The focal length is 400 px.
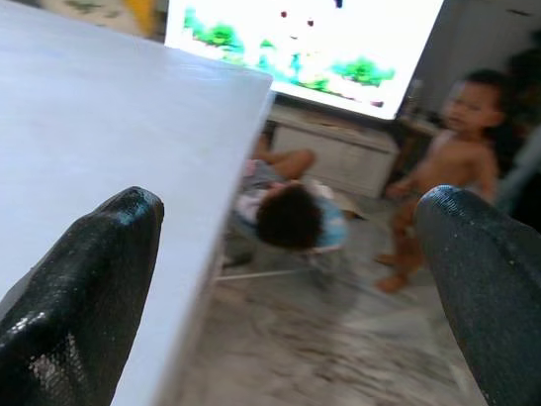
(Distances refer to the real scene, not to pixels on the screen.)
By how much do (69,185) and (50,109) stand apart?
156mm

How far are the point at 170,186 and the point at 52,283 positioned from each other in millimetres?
310

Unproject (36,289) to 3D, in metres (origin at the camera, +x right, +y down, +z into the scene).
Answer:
(-0.035, 0.013, 0.060)

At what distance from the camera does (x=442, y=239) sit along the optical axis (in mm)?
89

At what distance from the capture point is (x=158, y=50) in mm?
867

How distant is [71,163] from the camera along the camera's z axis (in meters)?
0.35

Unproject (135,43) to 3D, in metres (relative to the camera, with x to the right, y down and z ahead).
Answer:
(-0.304, -0.359, 0.878)

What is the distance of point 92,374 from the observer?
0.215 feet

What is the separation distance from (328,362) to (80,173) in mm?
897

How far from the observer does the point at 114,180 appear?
13.71 inches

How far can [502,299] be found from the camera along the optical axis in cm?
7.1

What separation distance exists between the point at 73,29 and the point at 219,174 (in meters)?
0.71

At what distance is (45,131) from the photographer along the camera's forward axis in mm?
390

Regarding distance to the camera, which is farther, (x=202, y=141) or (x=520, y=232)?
(x=202, y=141)

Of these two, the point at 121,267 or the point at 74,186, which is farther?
the point at 74,186

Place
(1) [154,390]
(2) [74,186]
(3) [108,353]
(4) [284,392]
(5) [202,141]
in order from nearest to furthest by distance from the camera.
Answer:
(3) [108,353]
(1) [154,390]
(2) [74,186]
(5) [202,141]
(4) [284,392]

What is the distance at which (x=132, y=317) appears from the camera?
82mm

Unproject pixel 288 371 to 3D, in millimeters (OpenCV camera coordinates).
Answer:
(44, 416, 1013)

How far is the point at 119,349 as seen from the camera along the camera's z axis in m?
0.07

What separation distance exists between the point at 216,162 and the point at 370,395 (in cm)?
84.0

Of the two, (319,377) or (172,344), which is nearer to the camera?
(172,344)

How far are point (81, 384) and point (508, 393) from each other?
7.4 centimetres

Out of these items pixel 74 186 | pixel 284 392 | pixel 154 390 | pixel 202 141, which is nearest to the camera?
pixel 154 390
